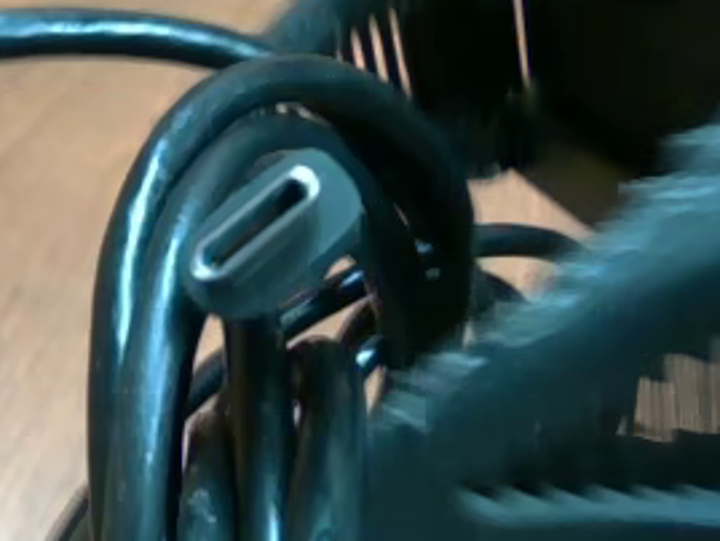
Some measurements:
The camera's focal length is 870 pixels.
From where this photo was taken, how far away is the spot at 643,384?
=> 3.7 in
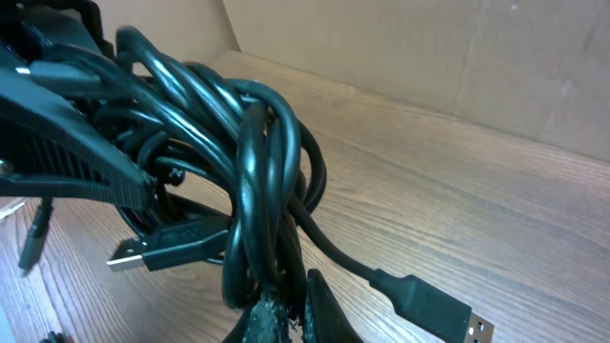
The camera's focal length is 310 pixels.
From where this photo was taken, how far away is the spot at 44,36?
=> 4.5 in
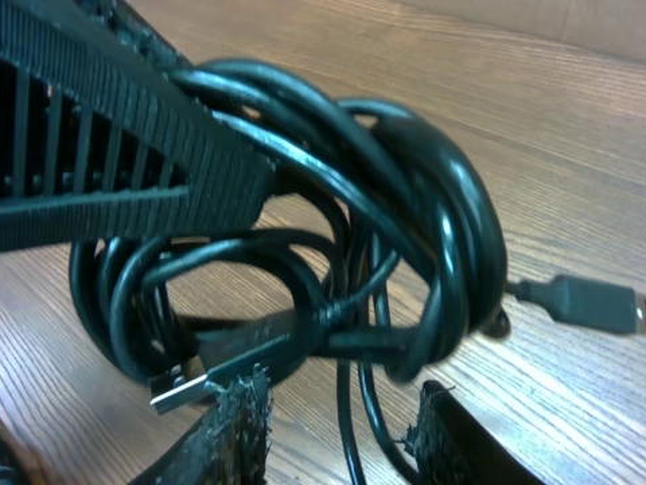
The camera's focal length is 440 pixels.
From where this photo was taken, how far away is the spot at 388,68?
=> 22.9 in
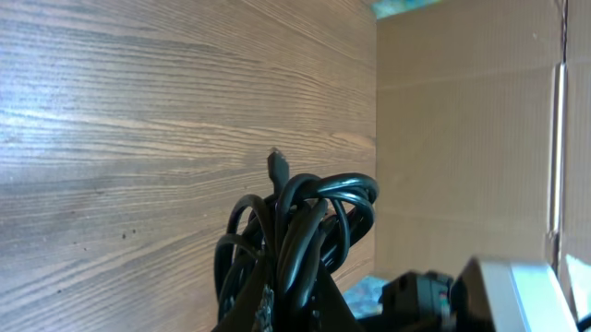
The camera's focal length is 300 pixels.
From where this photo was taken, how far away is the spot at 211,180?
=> 18.6 in
